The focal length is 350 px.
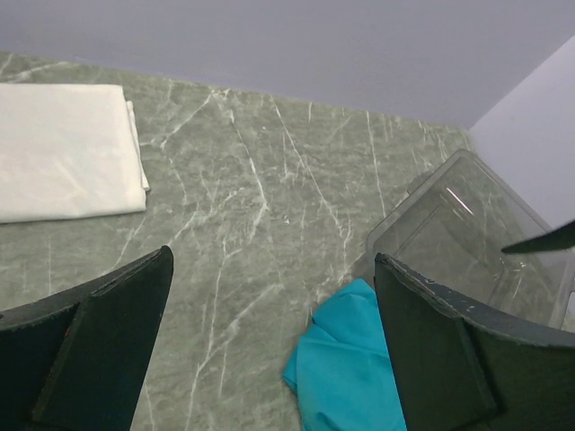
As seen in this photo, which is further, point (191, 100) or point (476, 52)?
point (476, 52)

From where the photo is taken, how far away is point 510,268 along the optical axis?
715 millimetres

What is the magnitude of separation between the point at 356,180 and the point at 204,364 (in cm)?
42.5

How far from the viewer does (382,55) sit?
0.684 m

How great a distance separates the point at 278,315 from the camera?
0.470 m

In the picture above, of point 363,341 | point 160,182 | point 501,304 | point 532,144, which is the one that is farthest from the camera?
point 532,144

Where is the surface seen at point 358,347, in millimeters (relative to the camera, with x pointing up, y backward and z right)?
(-154, -418, 86)

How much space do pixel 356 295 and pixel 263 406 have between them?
17.2 centimetres

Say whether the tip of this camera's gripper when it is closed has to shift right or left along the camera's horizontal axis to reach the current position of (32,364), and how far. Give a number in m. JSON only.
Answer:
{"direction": "left", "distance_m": 0.045}

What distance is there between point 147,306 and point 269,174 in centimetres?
47.9

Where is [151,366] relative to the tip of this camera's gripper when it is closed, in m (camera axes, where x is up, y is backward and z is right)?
(-0.146, -0.233, -0.142)

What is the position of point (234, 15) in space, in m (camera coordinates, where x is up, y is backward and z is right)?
(0.321, -0.554, -0.081)

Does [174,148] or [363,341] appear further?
[174,148]

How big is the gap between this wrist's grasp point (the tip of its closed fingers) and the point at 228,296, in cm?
32.6

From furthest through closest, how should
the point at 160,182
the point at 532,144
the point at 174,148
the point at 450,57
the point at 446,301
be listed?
the point at 532,144
the point at 450,57
the point at 174,148
the point at 160,182
the point at 446,301

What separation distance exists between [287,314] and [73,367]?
40.7cm

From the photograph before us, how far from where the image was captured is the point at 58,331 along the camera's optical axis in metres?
0.077

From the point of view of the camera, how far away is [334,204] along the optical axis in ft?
2.015

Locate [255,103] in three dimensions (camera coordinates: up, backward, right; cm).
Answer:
(21.7, -66.8, -5.8)

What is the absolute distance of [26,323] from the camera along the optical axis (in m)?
0.071

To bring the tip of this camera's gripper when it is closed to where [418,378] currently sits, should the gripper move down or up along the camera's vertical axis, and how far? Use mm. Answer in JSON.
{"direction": "down", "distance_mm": 28}

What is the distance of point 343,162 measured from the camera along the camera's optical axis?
68.0 cm

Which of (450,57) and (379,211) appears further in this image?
(450,57)

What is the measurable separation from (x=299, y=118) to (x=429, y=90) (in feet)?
1.091

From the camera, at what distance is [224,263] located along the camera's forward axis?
478 millimetres

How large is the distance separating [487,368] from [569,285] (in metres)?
0.887

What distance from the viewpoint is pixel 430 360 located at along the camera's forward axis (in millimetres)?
91
